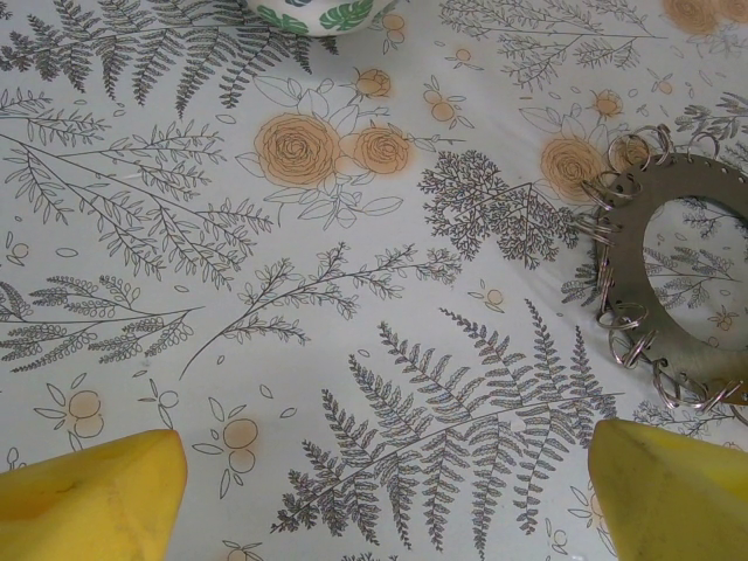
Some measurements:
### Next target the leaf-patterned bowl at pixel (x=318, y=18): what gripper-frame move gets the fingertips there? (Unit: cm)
left by 2.8 centimetres, up by 8.9 centimetres, forward by 15.8 centimetres

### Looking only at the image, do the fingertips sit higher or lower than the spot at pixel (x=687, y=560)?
higher

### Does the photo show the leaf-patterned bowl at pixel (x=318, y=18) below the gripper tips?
no

